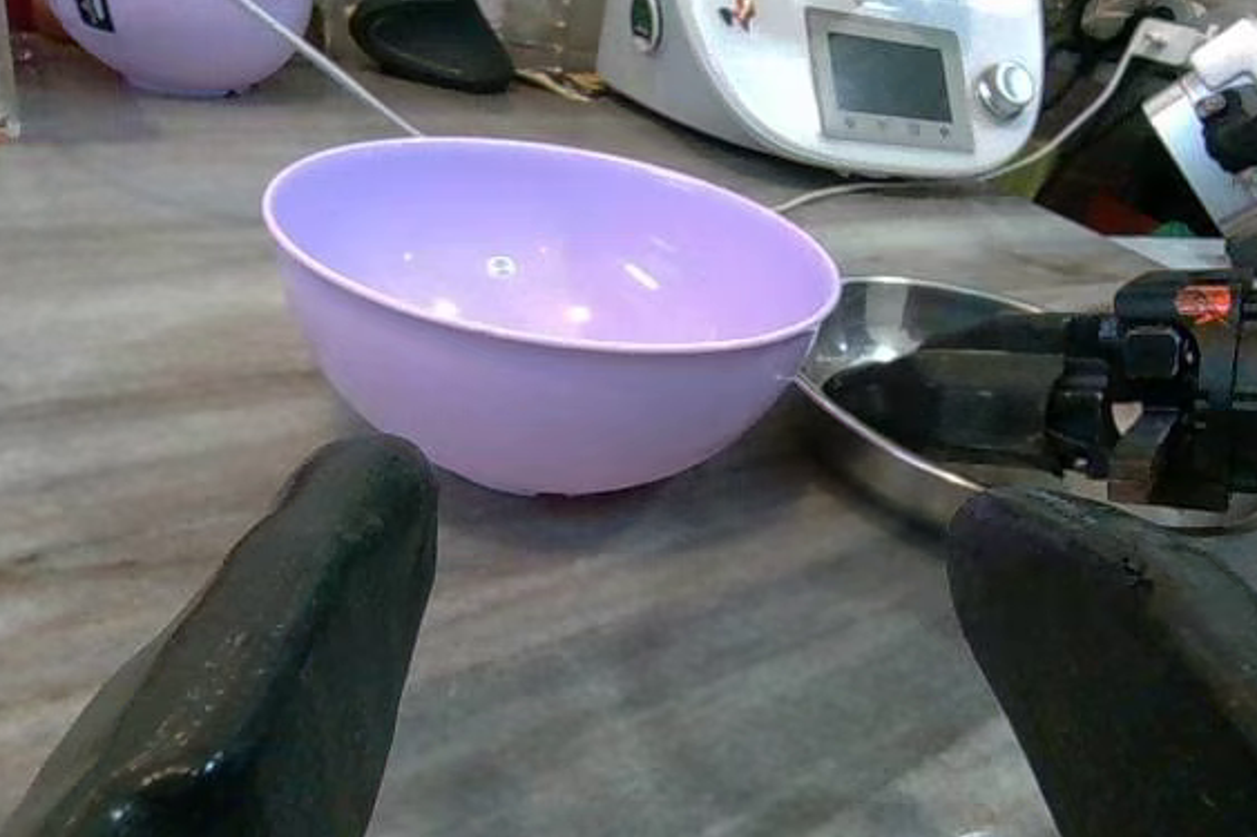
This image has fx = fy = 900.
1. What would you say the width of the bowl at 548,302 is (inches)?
4.5
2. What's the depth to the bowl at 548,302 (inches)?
11.4
